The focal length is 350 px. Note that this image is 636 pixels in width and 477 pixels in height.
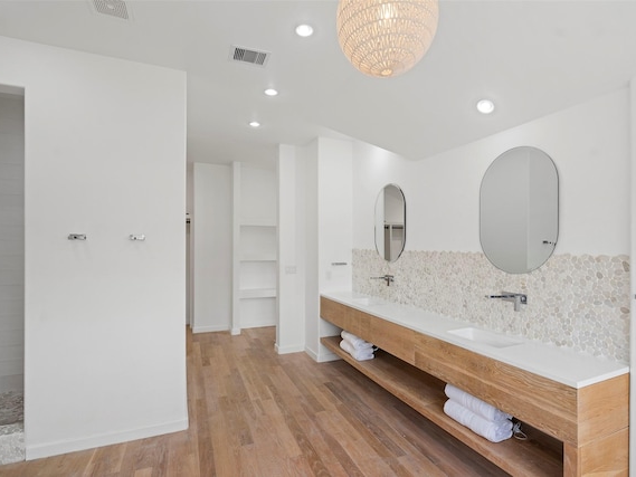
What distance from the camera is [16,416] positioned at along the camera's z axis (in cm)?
264

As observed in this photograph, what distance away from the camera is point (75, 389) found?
2.44m

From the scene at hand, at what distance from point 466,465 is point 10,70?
12.9 ft

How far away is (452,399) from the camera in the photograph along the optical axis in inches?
92.2

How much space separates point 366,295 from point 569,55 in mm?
2945

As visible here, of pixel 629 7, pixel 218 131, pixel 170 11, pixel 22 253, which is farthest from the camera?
pixel 218 131

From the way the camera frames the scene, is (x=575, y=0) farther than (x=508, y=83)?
No

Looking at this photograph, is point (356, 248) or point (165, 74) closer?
point (165, 74)

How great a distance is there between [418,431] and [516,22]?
2723 mm

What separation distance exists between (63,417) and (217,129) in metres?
2.99

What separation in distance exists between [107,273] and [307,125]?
242 centimetres

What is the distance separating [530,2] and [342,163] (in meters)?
2.93

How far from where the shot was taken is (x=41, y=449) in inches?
92.7

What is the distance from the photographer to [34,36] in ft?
7.60

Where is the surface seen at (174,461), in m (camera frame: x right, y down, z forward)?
(-0.93, 1.46, 2.32)

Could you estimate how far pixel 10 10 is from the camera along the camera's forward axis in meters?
2.06

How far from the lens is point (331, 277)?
14.2ft

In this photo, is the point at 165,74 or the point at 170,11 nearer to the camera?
the point at 170,11

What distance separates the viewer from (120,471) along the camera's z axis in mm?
2221

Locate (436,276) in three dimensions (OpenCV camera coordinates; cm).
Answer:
(105, 34, 310)

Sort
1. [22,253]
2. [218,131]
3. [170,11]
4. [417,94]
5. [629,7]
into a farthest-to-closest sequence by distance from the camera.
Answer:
[218,131]
[22,253]
[417,94]
[170,11]
[629,7]

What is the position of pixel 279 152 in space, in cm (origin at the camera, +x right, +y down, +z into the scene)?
(-50, -114, 468)

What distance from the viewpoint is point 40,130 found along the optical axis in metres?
2.41
